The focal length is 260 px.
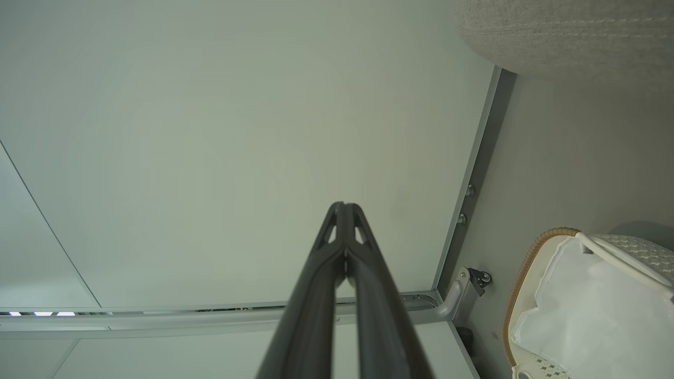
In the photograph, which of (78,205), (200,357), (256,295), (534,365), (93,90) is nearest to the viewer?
(534,365)

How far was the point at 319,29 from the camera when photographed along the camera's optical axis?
52.5cm

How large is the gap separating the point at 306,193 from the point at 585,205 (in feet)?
1.931

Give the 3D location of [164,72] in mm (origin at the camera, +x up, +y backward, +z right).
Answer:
(243, -525, -360)

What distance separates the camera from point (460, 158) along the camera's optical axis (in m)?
0.693

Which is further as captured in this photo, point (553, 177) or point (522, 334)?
point (553, 177)

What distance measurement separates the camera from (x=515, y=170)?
628 millimetres

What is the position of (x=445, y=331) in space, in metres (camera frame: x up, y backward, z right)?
(-0.438, -0.782, 0.332)

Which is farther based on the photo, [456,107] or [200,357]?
[200,357]

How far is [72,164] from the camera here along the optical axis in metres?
0.588

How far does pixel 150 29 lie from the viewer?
488 millimetres

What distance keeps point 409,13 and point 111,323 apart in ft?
3.894

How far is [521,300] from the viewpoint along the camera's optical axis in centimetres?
44.6

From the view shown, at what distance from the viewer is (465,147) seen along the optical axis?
67.8cm

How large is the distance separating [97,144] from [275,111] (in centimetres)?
41.9

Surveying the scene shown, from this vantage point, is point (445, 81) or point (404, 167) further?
point (404, 167)

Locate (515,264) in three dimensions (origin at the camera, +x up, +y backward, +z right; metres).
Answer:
(-0.188, -0.630, 0.443)

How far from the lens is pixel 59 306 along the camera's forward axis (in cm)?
79.1

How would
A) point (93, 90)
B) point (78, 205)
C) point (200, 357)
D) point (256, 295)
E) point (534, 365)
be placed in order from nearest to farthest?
point (534, 365)
point (93, 90)
point (78, 205)
point (200, 357)
point (256, 295)

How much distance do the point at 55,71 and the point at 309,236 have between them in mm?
688

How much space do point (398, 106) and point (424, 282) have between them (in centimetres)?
63.5

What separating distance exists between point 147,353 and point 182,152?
0.599 meters

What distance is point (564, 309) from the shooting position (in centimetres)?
42.1
